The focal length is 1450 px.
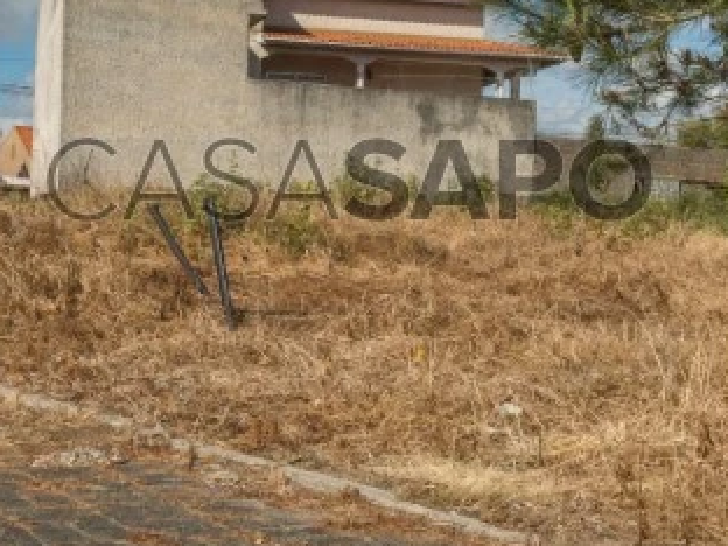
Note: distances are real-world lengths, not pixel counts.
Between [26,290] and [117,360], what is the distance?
183cm

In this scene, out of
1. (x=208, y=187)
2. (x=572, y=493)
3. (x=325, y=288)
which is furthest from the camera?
(x=208, y=187)

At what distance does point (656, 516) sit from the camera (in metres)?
5.06

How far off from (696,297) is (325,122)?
39.4 feet

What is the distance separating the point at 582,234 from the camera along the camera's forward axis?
580 inches

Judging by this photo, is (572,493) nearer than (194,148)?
Yes

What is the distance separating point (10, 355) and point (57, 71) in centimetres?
1487

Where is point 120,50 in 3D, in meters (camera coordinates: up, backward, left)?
(3.56, -22.91, 3.89)

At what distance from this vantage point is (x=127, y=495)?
539cm

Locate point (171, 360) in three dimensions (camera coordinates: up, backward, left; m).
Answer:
(-0.52, -8.73, 1.16)

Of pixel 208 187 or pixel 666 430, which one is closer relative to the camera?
pixel 666 430

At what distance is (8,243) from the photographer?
459 inches

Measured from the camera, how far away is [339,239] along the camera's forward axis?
1351 centimetres

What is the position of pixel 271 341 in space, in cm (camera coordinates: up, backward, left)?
(-42, -896, 57)

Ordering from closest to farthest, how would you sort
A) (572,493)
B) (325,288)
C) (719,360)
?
(572,493) → (719,360) → (325,288)

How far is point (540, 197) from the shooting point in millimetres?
16202

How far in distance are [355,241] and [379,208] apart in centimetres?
340

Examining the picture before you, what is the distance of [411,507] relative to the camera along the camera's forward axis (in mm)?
5238

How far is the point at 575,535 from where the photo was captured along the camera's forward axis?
4.89m

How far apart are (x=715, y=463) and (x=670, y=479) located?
251mm

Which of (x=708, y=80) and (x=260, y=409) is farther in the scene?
(x=260, y=409)

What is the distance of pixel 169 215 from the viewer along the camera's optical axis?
14.5m

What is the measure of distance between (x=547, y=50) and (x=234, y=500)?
7.37 ft
